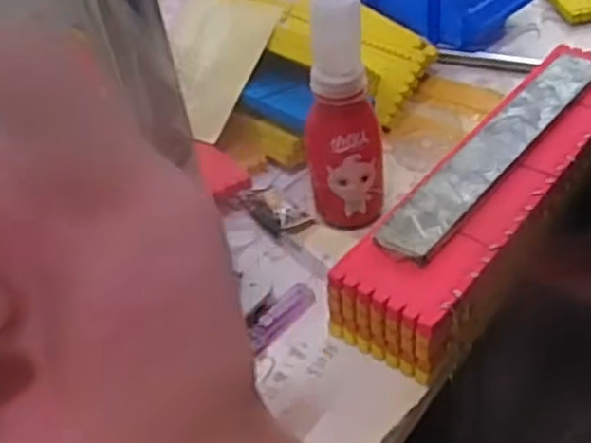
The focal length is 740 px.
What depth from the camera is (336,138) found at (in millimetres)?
543

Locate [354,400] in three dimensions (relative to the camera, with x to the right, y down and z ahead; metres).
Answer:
(0.038, 0.113, 0.474)

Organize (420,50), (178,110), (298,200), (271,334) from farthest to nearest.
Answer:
1. (420,50)
2. (298,200)
3. (271,334)
4. (178,110)

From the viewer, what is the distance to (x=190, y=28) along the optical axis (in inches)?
28.09

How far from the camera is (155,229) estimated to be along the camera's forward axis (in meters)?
0.174

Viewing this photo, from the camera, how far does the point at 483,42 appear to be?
0.781 meters

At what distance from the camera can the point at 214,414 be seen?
0.176 m

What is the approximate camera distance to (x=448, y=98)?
0.728 m

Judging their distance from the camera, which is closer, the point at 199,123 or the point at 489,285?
the point at 489,285

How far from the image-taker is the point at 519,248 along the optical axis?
504 millimetres

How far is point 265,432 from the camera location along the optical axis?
0.186 meters

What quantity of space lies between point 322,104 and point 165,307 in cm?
38.5

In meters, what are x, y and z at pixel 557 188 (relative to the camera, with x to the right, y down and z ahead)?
(0.191, -0.024, 0.528)

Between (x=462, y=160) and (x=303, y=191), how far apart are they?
0.157 metres

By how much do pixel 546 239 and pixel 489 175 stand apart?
0.076m

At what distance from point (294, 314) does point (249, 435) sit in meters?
0.344

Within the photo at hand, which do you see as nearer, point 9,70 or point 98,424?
point 98,424

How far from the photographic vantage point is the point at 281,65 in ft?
2.195

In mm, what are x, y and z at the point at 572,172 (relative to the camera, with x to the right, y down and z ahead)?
(207, -37, 539)

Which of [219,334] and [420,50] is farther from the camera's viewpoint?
[420,50]

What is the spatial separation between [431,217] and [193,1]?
373 millimetres

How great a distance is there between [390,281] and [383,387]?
0.232 feet

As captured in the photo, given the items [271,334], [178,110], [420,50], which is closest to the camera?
[178,110]
